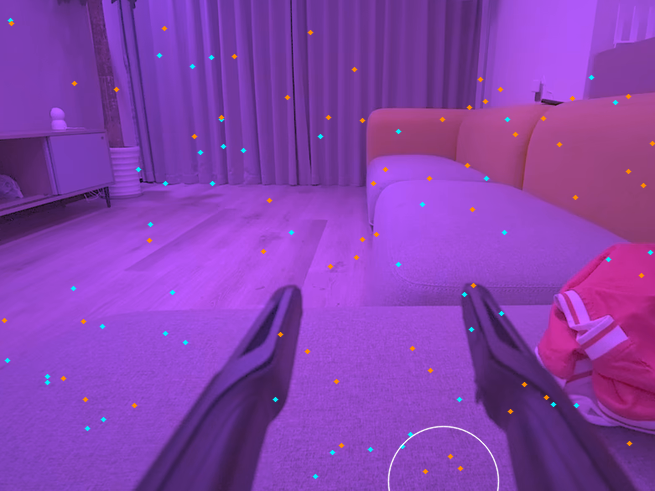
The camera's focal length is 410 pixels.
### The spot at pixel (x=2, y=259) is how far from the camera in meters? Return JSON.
{"result_m": 1.89}

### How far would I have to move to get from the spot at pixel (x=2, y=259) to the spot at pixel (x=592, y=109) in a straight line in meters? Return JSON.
{"result_m": 2.36}

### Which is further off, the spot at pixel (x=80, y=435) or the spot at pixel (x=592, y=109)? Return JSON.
{"result": "spot at pixel (x=592, y=109)"}

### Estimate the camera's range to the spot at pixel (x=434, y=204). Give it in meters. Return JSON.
{"result_m": 1.12}

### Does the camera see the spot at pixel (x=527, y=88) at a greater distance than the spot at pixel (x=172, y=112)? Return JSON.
{"result": false}

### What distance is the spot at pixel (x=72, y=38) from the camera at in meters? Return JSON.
{"result_m": 3.03}

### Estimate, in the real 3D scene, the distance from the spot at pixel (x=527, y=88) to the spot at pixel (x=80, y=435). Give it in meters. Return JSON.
{"result_m": 2.68}

